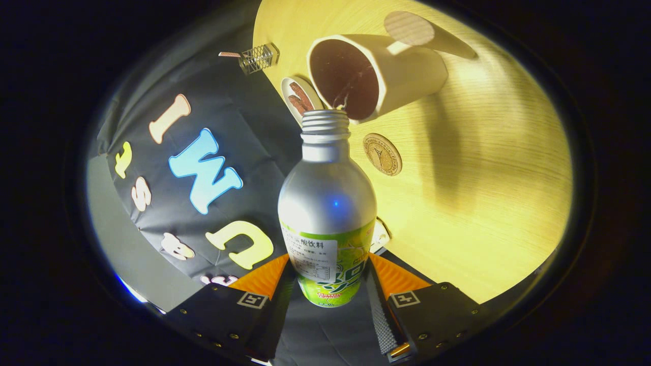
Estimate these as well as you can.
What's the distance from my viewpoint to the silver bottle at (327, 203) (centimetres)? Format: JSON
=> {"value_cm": 8.2}
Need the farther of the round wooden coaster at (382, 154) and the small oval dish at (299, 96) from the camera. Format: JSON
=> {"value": "small oval dish"}
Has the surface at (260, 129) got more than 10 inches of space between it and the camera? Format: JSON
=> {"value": true}
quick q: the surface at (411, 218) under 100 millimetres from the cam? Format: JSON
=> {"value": false}
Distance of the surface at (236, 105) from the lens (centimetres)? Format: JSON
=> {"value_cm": 56.4}
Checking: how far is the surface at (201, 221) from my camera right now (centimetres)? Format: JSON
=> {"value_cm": 63.0}
